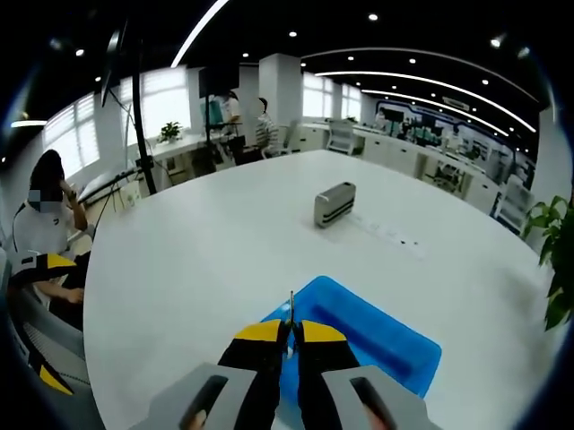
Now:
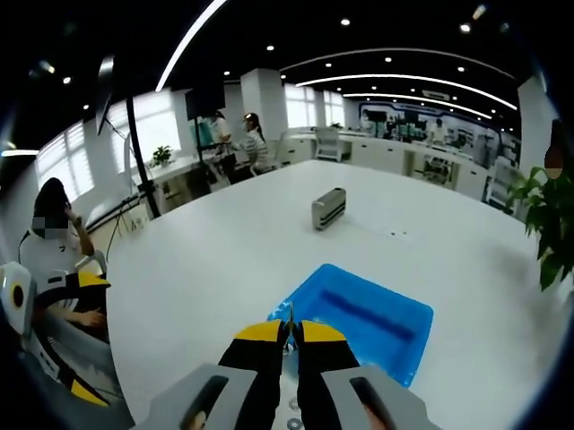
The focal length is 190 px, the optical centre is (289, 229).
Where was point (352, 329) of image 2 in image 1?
hidden
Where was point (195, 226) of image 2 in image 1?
[188, 208]
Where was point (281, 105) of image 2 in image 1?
[297, 92]
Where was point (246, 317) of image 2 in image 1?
[223, 323]
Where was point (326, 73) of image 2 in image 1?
[348, 66]
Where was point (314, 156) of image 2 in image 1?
[325, 146]
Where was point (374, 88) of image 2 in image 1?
[394, 87]
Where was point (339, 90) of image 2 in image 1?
[358, 84]
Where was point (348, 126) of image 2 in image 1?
[363, 122]
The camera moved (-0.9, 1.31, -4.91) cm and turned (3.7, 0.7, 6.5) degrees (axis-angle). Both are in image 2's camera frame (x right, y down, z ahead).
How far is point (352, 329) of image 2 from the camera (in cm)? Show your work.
In image 1: hidden, so can't triangulate
Estimated depth: about 21.4 cm
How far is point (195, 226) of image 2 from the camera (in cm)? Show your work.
In image 1: (188, 208)
Lens distortion: too large to triangulate
Estimated depth: about 49.6 cm
